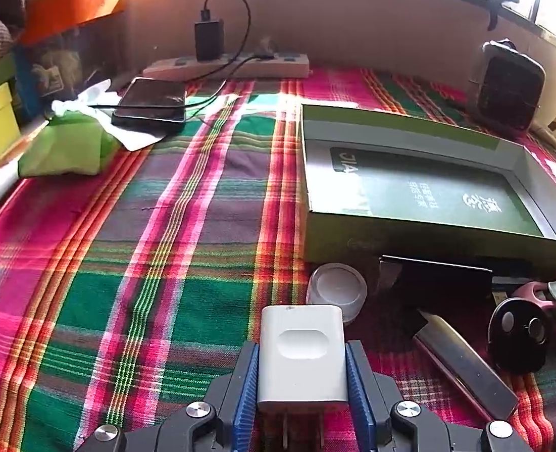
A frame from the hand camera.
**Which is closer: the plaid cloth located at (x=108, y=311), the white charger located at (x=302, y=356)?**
The white charger.

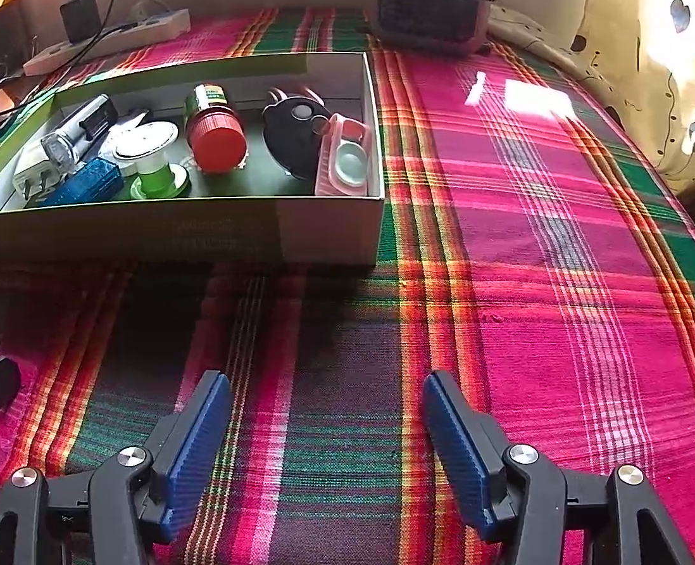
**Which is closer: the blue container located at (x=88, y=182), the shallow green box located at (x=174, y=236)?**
The shallow green box.

